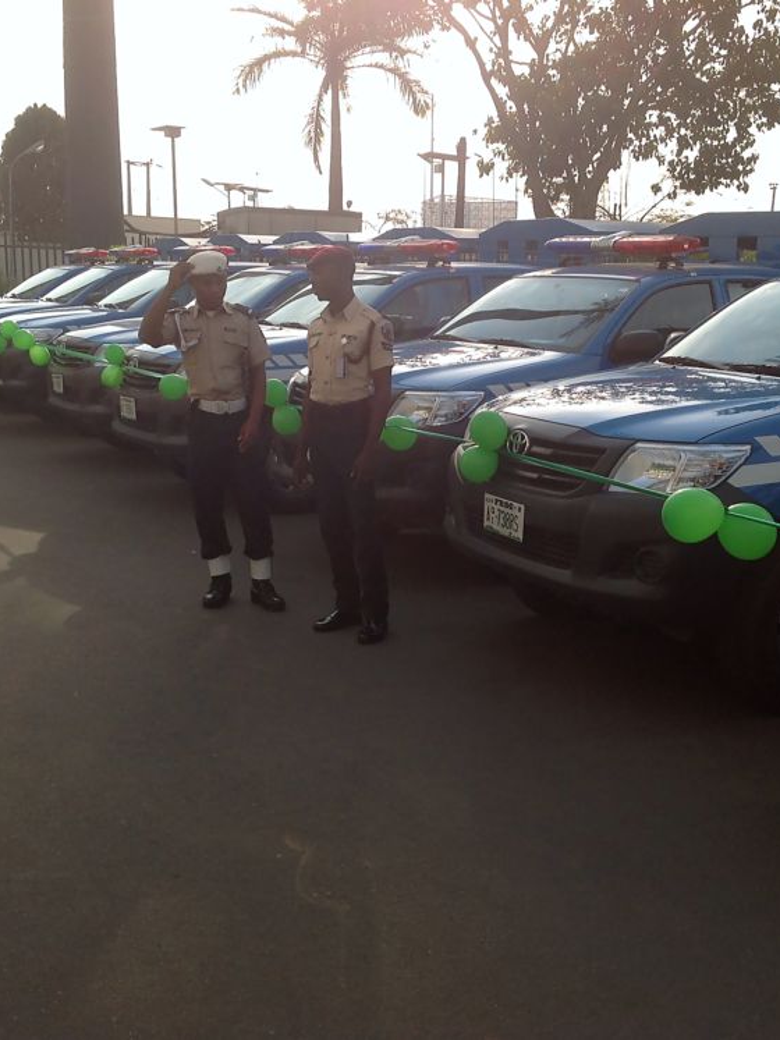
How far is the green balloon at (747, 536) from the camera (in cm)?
419.5
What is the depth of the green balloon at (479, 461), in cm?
515.2
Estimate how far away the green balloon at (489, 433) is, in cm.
509.4
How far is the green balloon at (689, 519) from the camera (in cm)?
412.9
